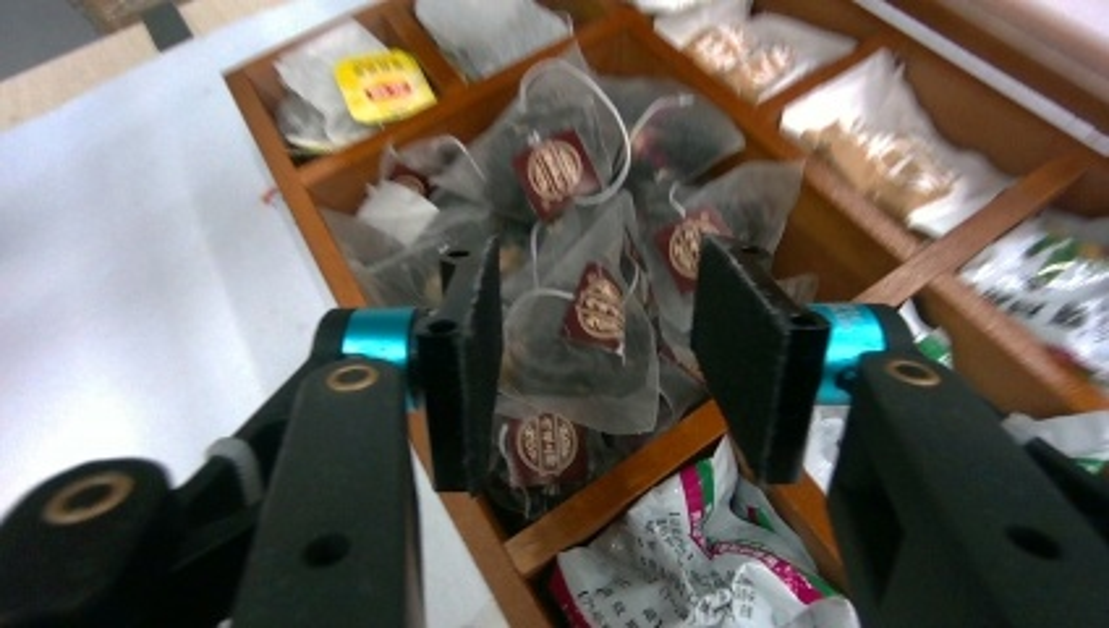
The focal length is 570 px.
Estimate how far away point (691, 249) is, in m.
0.157
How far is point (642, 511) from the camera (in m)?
0.121
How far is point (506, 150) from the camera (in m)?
0.159
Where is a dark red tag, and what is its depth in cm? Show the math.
Pixel: (555, 174)
Edge pixels: (526, 190), (587, 160)
Apparent span = √((587 − 526)² + (190 − 160)²) = 68 px
Physical span ≈ 1.8 cm
Depth = focal length × physical span / apparent span = 570 × 1.8 / 68 = 15.1 cm
